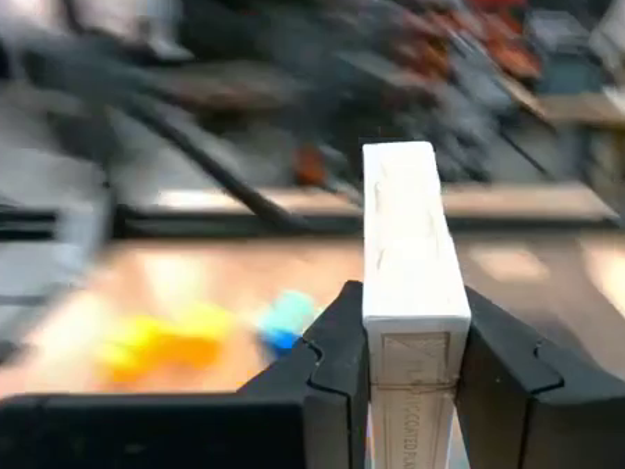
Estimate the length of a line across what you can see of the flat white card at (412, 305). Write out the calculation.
True size ≈ 1.9 cm
Opposite edges: (363, 305), (468, 305)
Size in pixels = 468 - 363 = 105 px
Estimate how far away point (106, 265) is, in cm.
55.2
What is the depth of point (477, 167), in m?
2.249
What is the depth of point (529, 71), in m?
2.131
